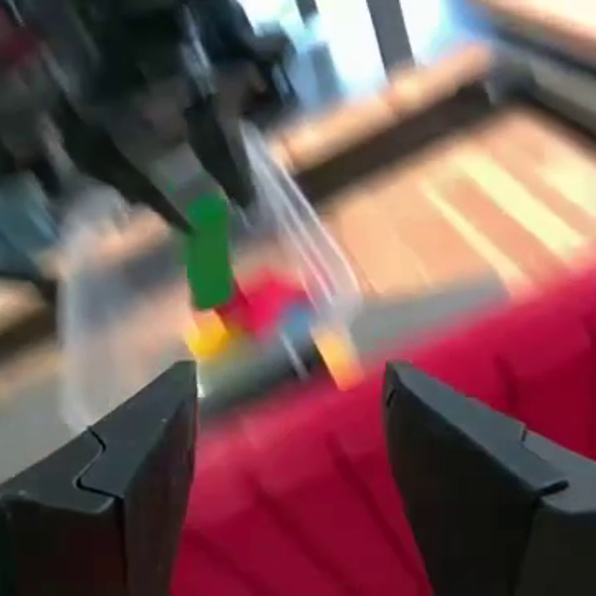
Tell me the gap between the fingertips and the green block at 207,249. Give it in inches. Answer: 8.7 inches.
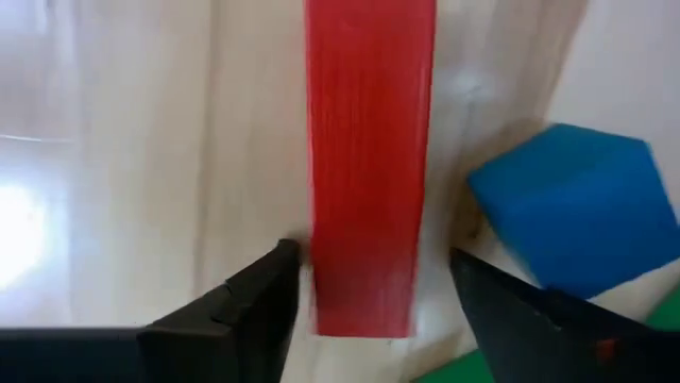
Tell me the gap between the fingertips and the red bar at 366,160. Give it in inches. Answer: 1.5 inches.
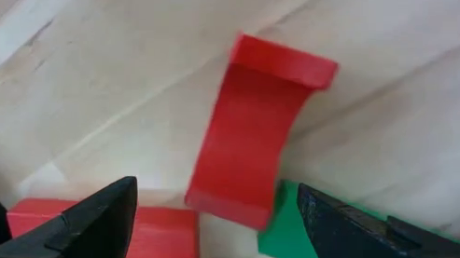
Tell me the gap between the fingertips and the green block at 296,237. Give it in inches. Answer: 1.8 inches.
